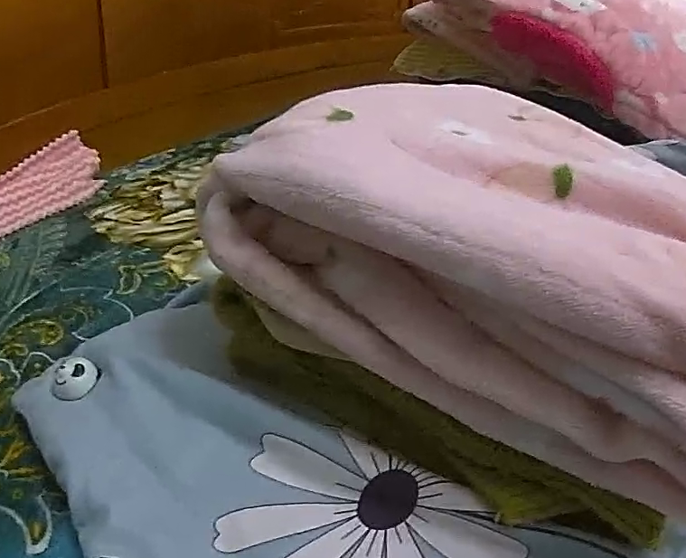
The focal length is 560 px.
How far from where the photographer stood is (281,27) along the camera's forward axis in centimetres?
88.3

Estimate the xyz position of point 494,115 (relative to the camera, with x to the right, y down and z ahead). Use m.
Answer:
(0.087, -0.100, 0.312)

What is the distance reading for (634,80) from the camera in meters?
0.527

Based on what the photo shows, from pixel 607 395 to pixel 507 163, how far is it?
0.124 meters

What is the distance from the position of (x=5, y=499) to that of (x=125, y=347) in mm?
121

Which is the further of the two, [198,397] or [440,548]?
[198,397]

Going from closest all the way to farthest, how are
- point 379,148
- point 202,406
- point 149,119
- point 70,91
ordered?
point 379,148 → point 202,406 → point 70,91 → point 149,119

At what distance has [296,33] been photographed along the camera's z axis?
35.82 inches

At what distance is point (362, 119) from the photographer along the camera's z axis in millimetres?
270

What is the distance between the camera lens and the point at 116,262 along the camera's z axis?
1.705ft

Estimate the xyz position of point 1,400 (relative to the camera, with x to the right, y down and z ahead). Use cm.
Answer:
(-24.9, 7.5, 34.2)

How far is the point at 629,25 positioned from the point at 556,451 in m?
0.543

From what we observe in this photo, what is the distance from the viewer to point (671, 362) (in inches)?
6.52

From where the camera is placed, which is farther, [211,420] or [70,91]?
[70,91]

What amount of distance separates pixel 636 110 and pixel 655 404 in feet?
1.587

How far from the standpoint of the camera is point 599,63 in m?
0.532

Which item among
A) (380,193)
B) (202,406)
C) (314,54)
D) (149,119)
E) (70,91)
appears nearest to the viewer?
(380,193)

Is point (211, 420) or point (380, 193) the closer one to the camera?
point (380, 193)

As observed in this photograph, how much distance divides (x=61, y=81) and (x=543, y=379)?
717 mm

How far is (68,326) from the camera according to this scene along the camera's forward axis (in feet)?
1.403

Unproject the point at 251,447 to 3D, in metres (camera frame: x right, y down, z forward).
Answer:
(-0.046, 0.082, 0.263)

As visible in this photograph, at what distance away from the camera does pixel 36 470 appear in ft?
0.933

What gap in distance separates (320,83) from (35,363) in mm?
761
